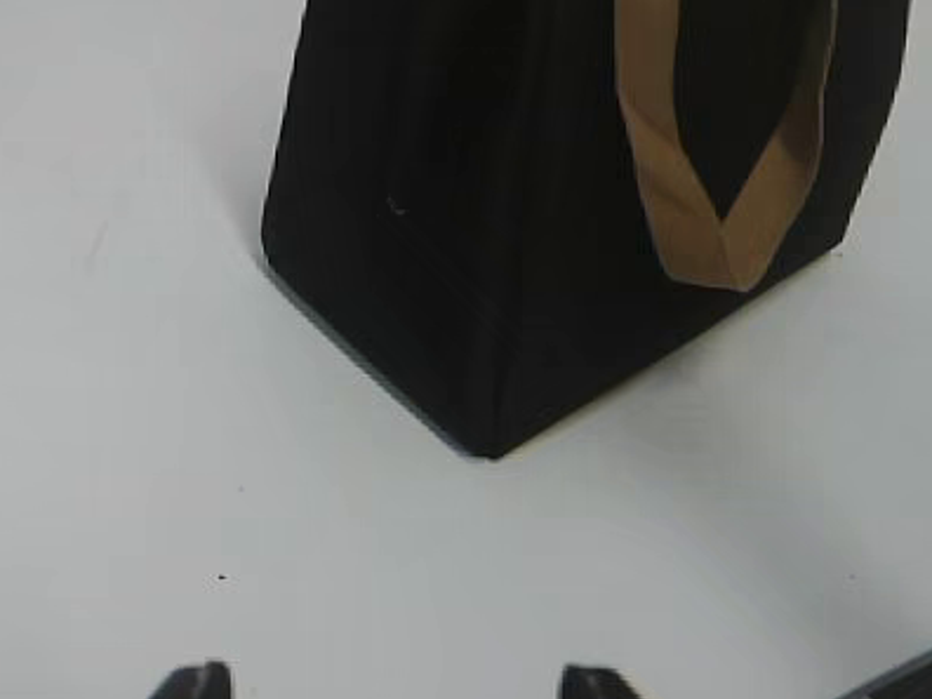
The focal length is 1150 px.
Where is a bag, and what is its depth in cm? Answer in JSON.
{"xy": [573, 132], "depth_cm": 38.0}
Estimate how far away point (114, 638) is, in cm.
38.3
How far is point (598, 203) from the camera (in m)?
0.41
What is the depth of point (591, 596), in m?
0.41
